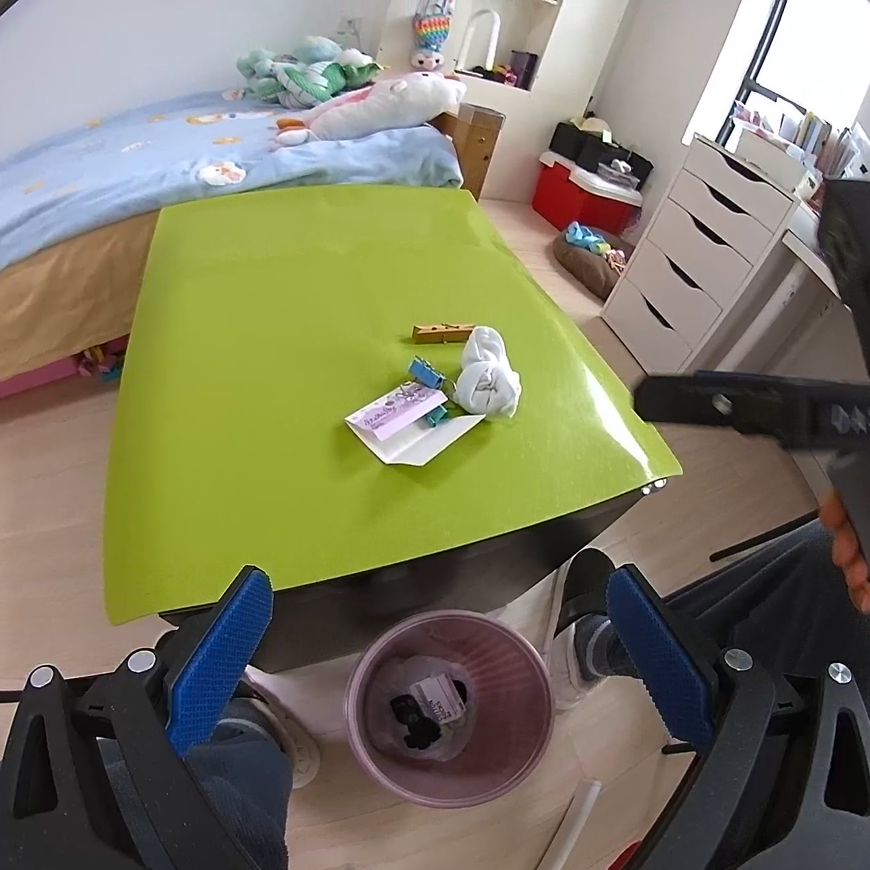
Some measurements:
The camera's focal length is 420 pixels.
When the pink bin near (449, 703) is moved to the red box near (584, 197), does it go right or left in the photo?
right
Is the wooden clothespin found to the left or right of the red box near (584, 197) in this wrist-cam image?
left
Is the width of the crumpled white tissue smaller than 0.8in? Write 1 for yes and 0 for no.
0
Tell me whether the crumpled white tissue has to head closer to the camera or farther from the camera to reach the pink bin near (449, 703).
farther
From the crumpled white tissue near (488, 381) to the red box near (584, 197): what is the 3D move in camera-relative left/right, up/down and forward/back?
21.4in right, 39.2in up and 41.9in forward
